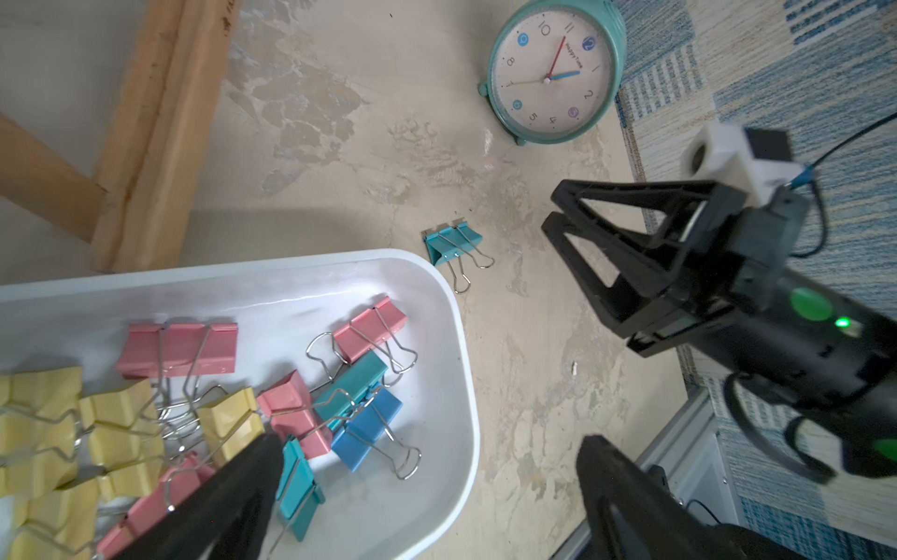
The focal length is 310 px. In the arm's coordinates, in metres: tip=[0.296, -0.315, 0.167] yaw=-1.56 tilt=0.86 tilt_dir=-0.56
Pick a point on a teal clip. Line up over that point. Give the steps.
Teal clip: at (450, 240)
Where the gripper would land: (326, 395)
Offset right in the image ≈ 0.103 m
Offset up in the image ≈ 0.118 m
Image right, in the arm's axes = (cos(yaw), sin(yaw)) = (cos(-1.56), sin(-1.56)) = (0.011, -1.000)
Image up, in the arm's axes = (-sin(yaw), cos(yaw)) = (1.000, 0.011)
Move = offset right × image right + offset up × image up = 0.103 × (0.011, -1.000) + 0.118 × (1.000, 0.011) = (0.119, -0.102) m
Goal = tip + move = (0.296, -0.315) + (0.119, -0.102) = (0.415, -0.417) m
Distance to move = √(0.119² + (-0.102)²) = 0.157 m
Lined up before the move (within 0.02 m)? 0.157 ≥ 0.02, so no
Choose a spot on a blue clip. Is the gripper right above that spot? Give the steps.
Blue clip: at (362, 376)
Where the gripper would land: (326, 395)
Offset right in the image ≈ 0.022 m
Offset up in the image ≈ 0.010 m
Image right, in the arm's axes = (cos(yaw), sin(yaw)) = (cos(-1.56), sin(-1.56)) = (0.011, -1.000)
Image up, in the arm's axes = (-sin(yaw), cos(yaw)) = (1.000, 0.011)
Move = offset right × image right + offset up × image up = 0.022 × (0.011, -1.000) + 0.010 × (1.000, 0.011) = (0.010, -0.022) m
Goal = tip + move = (0.296, -0.315) + (0.010, -0.022) = (0.306, -0.337) m
Distance to move = √(0.010² + (-0.022)²) = 0.024 m
Lined up (within 0.02 m)? 0.024 ≥ 0.02, so no
